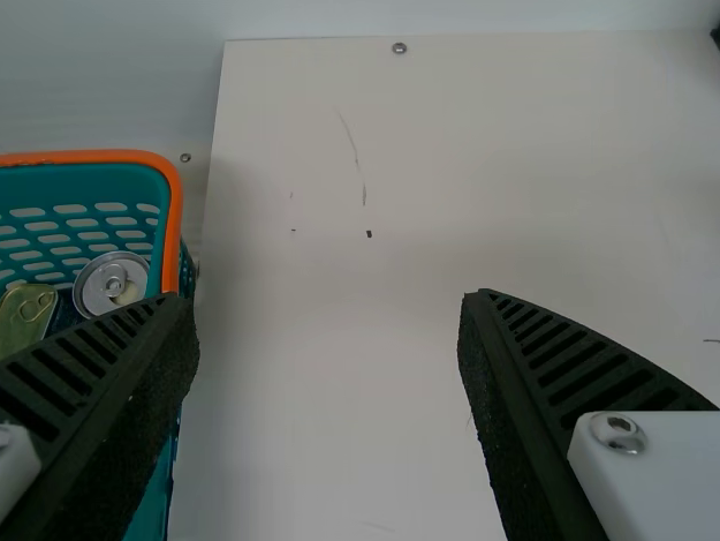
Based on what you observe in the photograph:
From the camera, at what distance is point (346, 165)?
37.3 centimetres

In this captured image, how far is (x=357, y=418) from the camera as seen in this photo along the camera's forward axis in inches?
11.39

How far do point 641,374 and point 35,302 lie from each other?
0.49 m

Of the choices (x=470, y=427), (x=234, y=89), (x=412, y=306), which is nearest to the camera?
(x=470, y=427)

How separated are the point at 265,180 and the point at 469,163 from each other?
0.17m

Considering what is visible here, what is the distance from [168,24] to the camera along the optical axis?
0.41 meters

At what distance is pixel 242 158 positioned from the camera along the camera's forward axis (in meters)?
0.38

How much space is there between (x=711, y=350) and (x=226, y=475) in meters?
0.34

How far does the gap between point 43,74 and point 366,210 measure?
378mm

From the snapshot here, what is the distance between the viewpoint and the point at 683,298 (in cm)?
32.6

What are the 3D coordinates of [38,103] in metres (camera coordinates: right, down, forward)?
(-0.353, -0.184, 0.485)

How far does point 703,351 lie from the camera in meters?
0.31

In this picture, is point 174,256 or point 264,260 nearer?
point 174,256

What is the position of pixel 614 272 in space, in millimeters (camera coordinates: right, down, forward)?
(190, 2, 334)

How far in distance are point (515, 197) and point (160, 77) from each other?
14.91 inches

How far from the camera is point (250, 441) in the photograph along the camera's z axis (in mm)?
283

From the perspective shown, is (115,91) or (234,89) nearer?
(234,89)

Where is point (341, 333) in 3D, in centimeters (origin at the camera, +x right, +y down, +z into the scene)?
(-1.3, 4.4, 31.3)

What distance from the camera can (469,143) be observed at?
0.38 m

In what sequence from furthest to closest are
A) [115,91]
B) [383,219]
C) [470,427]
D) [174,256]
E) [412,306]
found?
[115,91], [383,219], [412,306], [470,427], [174,256]

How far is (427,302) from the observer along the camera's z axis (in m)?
0.32

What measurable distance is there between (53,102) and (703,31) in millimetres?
686

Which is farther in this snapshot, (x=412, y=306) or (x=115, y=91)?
(x=115, y=91)
